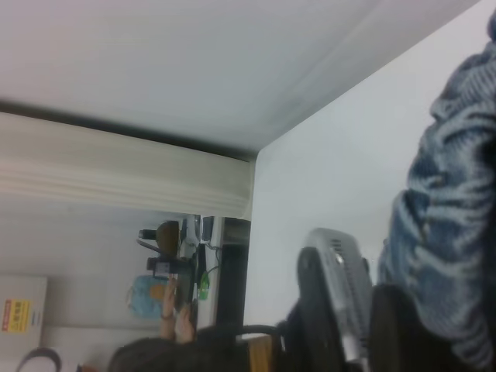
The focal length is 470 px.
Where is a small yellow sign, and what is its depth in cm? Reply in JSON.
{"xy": [16, 309], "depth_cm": 350.6}
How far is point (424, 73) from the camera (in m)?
0.492
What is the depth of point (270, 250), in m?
0.891
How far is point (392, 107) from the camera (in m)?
0.542
